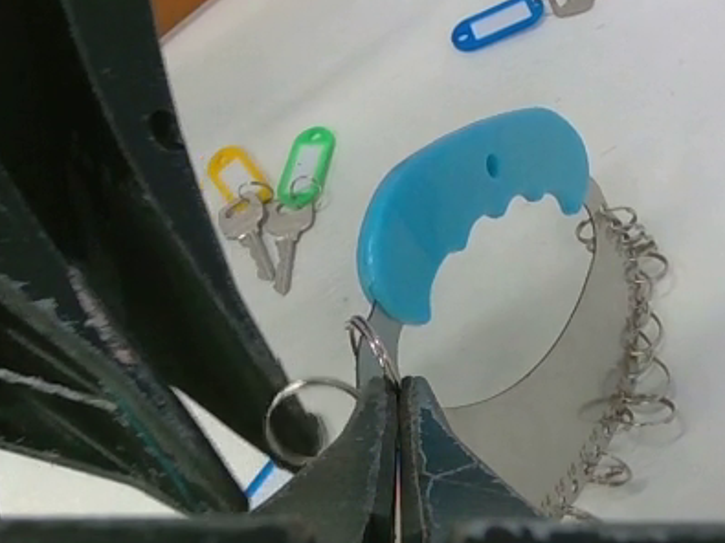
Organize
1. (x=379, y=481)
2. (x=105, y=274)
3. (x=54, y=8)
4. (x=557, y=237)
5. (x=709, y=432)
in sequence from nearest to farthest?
(x=379, y=481) → (x=54, y=8) → (x=105, y=274) → (x=709, y=432) → (x=557, y=237)

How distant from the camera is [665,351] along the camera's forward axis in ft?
0.859

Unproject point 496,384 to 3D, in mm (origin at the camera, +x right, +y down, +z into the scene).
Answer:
(53, 45, 280)

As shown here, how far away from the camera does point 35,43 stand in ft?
0.493

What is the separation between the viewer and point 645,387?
258 millimetres

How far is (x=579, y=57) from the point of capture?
1.115 ft

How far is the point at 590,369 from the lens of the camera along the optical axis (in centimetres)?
26.6

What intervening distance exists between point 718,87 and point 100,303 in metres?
0.278

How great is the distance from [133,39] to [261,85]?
26.2 centimetres

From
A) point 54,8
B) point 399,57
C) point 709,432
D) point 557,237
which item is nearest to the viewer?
point 54,8

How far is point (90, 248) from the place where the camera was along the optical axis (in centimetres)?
17.2

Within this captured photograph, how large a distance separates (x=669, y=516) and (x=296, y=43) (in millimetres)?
311

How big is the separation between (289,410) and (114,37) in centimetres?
8.4

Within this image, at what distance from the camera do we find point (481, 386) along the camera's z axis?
28.1cm

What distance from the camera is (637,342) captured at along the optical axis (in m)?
0.267

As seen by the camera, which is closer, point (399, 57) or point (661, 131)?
point (661, 131)

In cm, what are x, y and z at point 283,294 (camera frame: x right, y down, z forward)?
(-3.6, 1.1, 33.6)

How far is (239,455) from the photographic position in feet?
1.005

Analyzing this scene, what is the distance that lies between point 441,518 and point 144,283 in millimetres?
108

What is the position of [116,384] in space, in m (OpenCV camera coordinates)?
(-0.047, 0.022, 0.138)

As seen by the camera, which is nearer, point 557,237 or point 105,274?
point 105,274

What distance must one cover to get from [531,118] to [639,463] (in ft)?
0.431

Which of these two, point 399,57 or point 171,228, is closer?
point 171,228
